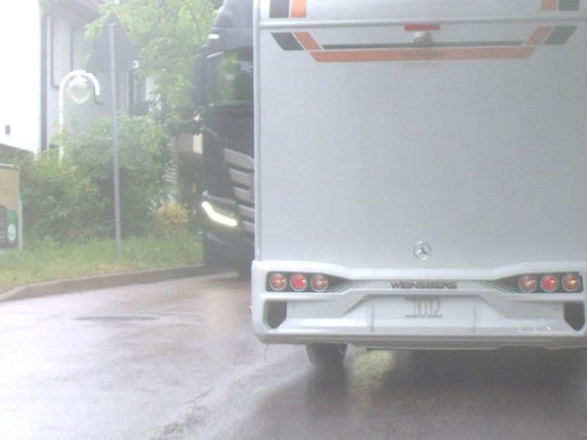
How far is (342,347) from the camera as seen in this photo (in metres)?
15.5

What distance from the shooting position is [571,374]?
1713 cm

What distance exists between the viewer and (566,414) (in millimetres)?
15111

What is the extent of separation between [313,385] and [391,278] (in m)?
0.82

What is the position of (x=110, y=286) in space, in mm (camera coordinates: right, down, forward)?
(-2009, 730, 27372)

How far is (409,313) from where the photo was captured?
1539cm

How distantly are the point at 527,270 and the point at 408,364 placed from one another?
0.93 m

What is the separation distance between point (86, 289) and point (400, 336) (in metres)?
11.9

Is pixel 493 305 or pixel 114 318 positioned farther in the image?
pixel 114 318

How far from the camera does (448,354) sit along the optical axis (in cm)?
1544

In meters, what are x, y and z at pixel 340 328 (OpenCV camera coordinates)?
(0.29, 0.67, 15.51)

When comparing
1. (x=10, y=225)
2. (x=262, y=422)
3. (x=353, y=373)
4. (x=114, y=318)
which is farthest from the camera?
(x=10, y=225)

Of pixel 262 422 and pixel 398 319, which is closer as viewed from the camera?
pixel 262 422

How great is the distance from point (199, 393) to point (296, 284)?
3.76 ft

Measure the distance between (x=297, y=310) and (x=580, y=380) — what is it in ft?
5.89

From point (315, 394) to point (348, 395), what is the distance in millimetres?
214

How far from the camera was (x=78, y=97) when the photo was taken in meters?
48.9

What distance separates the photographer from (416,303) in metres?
15.4

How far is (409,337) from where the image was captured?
50.5 feet

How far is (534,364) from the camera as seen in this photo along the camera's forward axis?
50.4ft

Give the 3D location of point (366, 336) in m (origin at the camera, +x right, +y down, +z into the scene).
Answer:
(0.45, 0.71, 15.45)

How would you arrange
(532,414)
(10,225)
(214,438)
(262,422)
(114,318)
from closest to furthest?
(214,438) → (262,422) → (532,414) → (114,318) → (10,225)

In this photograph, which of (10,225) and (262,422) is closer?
(262,422)
